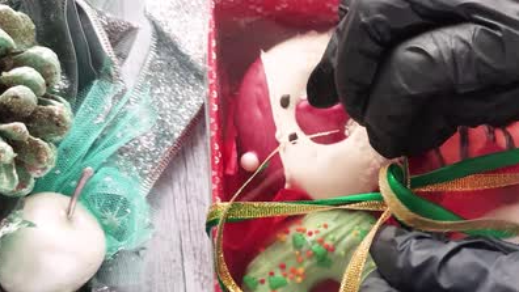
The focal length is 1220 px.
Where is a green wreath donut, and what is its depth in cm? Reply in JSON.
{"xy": [296, 283], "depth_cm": 59.4}
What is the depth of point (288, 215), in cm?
58.9
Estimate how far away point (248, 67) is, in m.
0.607
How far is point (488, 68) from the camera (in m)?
0.509
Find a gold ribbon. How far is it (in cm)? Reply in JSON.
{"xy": [421, 225], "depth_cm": 56.6}
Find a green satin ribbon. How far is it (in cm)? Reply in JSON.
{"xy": [489, 166], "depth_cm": 57.5}
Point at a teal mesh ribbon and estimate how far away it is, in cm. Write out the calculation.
Location: (95, 152)
Endpoints: (101, 80), (112, 255)
Size in pixels = √((112 - 101)² + (255 - 80)²) = 175 px
Actual size ≈ 8.2 cm
Depth = focal length × actual size / size in pixels = 1220 × 8.2 / 175 = 57.2 cm
